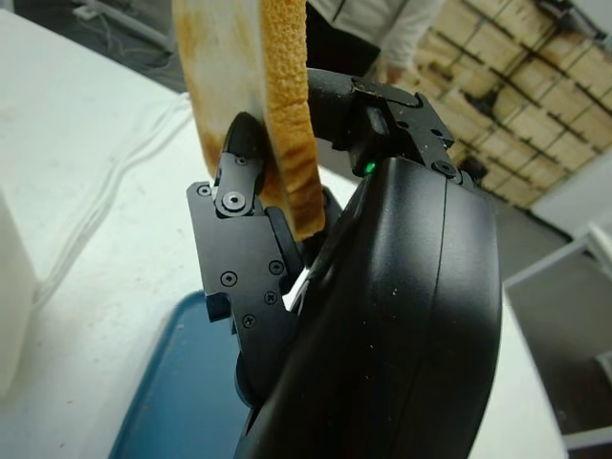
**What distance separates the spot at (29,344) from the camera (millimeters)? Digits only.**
191

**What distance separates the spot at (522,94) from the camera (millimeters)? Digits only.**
2146

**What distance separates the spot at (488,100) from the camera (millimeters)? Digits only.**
2219

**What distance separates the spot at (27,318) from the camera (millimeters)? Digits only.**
184

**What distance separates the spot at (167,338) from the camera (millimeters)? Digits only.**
230

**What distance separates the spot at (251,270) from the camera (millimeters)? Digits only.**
73

